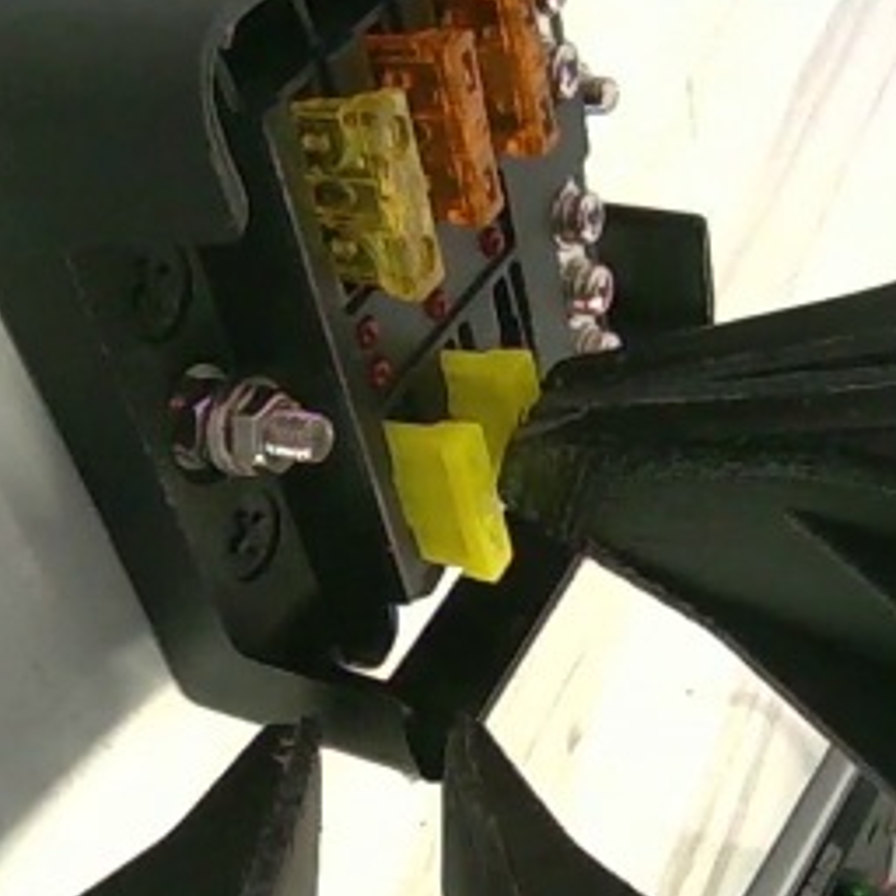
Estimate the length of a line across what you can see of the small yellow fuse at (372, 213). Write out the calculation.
True span: about 1.8 cm
Edge pixels: (349, 101), (389, 293)
Span in pixels = sqrt((389 - 349)^2 + (293 - 101)^2) = 196 px
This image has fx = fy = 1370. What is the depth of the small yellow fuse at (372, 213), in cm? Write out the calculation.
Depth = focal length * true span / span in pixels = 1370 * 1.8 / 196 = 12.6 cm
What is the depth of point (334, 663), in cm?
14.7
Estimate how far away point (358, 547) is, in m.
0.139
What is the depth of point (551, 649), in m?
0.243
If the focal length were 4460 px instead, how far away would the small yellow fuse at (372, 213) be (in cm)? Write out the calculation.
Depth = focal length * true span / span in pixels = 4460 * 1.8 / 196 = 41.0 cm
